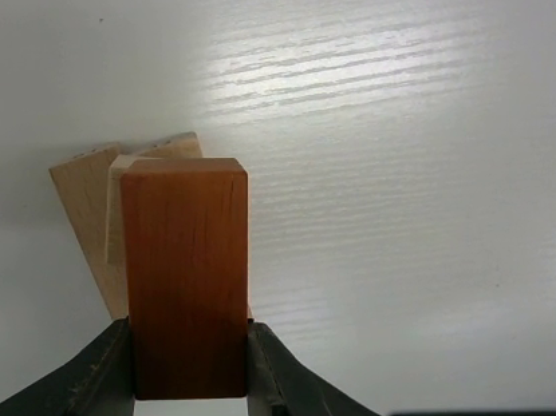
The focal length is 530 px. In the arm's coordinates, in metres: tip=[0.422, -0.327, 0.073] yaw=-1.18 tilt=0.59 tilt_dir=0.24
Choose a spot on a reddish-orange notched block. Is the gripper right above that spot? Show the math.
Reddish-orange notched block: pixel (184, 205)
Where the gripper would land: (190, 330)
Error right in the image ≈ -0.001 m
Error up in the image ≈ 0.038 m
Image right, in the arm's axes = (cos(yaw), sin(yaw)) = (cos(-1.18), sin(-1.18)) = (0.381, -0.925)
Image up, in the arm's axes = (-sin(yaw), cos(yaw)) = (0.925, 0.381)
Move = error right × image right + error up × image up = -0.001 × (0.381, -0.925) + 0.038 × (0.925, 0.381) = (0.035, 0.015) m
Target = tip + move = (0.422, -0.327) + (0.035, 0.015) = (0.457, -0.312) m
Distance to move = √(0.035² + 0.015²) = 0.038 m
Lined up (within 0.02 m)? 0.038 ≥ 0.02, so no
